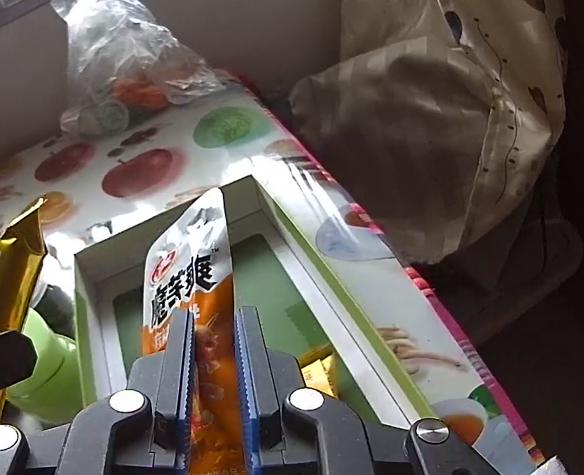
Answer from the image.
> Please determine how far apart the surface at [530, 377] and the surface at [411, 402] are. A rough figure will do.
0.65 m
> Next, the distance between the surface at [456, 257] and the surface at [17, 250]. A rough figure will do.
0.57 m
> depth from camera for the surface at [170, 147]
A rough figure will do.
0.43 m
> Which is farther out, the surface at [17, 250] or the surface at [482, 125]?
The surface at [482, 125]
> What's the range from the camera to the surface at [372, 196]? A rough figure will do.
0.61 m
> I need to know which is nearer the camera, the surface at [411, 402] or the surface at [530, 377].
The surface at [411, 402]
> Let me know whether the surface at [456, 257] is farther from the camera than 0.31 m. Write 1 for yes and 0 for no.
1
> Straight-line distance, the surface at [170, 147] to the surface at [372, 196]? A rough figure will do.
0.31 m
